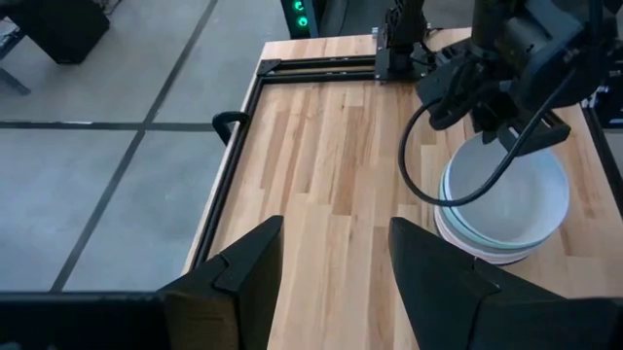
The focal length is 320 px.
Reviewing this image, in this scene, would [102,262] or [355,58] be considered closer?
[355,58]

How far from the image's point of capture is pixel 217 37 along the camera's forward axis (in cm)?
267.0

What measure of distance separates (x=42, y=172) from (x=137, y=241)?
3.608 ft

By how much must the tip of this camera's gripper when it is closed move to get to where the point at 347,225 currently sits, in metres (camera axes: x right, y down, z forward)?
(0.054, 0.073, 0.501)

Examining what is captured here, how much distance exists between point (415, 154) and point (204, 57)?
2.364m

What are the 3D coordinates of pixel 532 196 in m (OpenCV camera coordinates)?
(0.305, 0.027, 0.434)

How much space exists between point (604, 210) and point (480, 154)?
286mm

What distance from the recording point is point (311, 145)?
2.392 feet

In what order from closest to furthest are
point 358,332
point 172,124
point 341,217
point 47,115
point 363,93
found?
point 358,332 → point 341,217 → point 363,93 → point 172,124 → point 47,115

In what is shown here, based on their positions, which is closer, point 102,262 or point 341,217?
point 341,217

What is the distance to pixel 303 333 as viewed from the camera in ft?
1.717

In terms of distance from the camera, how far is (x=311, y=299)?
549 mm

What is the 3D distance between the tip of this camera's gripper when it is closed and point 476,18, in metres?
0.294

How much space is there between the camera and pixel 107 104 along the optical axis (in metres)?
2.451

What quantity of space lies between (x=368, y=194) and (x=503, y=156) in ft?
0.846

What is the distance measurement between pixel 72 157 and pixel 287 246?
2289 mm

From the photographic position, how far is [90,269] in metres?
1.667

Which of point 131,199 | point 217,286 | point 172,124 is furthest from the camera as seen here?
point 172,124

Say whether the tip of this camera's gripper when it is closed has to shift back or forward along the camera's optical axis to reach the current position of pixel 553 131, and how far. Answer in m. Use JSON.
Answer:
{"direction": "forward", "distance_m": 0.191}

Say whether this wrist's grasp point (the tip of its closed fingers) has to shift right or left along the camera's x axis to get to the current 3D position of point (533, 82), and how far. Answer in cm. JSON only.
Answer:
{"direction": "right", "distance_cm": 16.3}

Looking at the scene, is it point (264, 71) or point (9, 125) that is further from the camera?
point (9, 125)

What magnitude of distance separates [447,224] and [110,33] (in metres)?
3.740

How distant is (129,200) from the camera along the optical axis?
1873mm

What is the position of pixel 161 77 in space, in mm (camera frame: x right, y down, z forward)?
(-1225, -807, 2512)

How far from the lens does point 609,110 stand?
0.637 metres

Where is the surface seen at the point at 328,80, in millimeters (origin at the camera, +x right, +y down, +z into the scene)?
(39, -258, 831)

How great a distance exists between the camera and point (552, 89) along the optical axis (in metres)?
0.251
